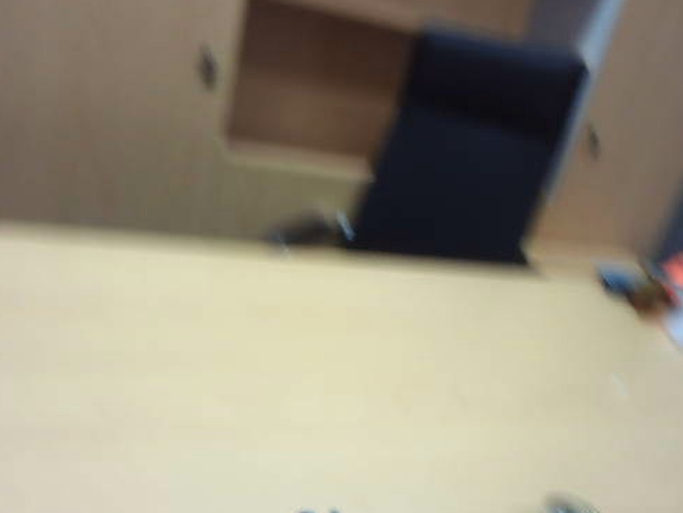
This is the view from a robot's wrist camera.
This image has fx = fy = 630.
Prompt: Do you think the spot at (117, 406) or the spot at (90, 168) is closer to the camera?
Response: Should be the spot at (117, 406).

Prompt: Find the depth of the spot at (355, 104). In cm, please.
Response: Depth: 199 cm.

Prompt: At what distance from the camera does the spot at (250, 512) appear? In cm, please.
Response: Somewhere near 48 cm.

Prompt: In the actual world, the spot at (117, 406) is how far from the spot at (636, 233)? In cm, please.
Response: About 195 cm, straight-line.

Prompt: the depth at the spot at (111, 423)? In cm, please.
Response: Depth: 54 cm.

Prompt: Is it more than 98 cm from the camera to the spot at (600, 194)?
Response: Yes.

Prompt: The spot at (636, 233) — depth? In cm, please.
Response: It's 209 cm away.

